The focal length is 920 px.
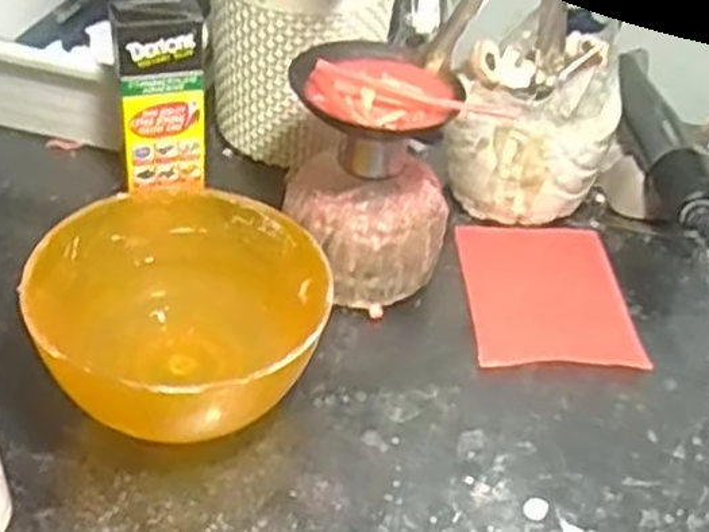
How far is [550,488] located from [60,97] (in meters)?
0.32

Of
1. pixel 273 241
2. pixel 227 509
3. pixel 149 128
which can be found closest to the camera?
pixel 227 509

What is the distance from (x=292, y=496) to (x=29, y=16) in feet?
1.14

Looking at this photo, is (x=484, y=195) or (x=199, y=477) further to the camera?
(x=484, y=195)

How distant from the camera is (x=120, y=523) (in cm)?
33.2

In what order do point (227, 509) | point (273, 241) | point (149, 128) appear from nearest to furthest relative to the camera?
point (227, 509) → point (273, 241) → point (149, 128)

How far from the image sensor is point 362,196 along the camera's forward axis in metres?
0.41

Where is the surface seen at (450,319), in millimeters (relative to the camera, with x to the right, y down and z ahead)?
(45, 25, 429)

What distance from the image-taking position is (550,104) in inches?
17.32

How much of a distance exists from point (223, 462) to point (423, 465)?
0.258 feet

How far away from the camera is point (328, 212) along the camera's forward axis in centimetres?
40.4

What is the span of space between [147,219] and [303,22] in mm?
128

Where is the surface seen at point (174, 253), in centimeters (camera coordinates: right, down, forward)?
(-7.6, -0.5, 39.0)

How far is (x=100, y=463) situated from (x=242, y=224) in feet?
0.36

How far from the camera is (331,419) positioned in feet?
1.24

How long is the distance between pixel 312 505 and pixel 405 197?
0.14 m

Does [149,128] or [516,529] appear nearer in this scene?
[516,529]

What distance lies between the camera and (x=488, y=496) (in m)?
0.36

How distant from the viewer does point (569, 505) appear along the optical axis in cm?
35.6

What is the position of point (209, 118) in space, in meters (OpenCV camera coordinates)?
(-0.080, -0.082, 0.510)

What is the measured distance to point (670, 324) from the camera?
0.44m

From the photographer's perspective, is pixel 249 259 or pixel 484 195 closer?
pixel 249 259

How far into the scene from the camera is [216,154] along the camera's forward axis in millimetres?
508
